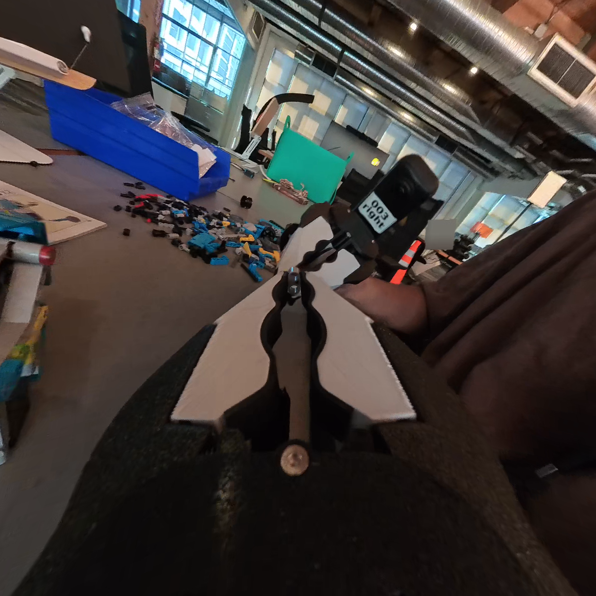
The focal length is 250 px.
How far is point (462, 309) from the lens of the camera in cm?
39.7

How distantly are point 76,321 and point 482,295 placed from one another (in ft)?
1.512

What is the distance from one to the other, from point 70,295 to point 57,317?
29 millimetres

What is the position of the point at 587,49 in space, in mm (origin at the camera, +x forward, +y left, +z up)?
(2775, -3216, 2761)

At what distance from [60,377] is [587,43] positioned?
5.215 metres

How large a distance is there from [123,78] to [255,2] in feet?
20.715

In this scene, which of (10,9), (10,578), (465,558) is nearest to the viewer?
(465,558)

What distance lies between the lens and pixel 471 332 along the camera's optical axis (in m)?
0.327

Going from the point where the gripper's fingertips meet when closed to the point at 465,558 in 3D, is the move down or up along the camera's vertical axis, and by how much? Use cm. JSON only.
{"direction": "down", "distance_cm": 5.6}

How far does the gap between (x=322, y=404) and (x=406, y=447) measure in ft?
0.077

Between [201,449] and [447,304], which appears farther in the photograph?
[447,304]

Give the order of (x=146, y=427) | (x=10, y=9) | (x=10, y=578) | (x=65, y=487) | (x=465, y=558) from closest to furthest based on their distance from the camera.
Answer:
(x=465, y=558) → (x=146, y=427) → (x=10, y=578) → (x=65, y=487) → (x=10, y=9)

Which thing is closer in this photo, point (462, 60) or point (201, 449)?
point (201, 449)

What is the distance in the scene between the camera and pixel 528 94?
9.546 ft

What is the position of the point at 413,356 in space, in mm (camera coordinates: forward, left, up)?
(81, -37, -19)

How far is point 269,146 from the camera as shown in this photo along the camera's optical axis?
4.307 m

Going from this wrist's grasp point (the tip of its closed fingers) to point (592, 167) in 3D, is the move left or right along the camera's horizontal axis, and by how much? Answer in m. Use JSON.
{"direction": "right", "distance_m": 4.590}

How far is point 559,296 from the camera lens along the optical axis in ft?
0.878

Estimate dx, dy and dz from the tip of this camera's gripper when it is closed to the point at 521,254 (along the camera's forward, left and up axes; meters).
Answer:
(0.192, -0.308, 0.046)

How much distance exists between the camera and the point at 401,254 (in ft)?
4.599

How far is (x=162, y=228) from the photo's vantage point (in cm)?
38.8

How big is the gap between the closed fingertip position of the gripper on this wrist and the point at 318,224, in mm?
103

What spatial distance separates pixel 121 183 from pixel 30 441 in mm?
465

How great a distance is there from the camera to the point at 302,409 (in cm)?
23.2

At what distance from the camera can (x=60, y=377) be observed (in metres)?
0.166

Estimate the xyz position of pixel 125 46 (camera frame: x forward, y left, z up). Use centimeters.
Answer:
(127.8, 88.1, 128.6)

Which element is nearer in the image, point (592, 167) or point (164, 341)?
point (164, 341)
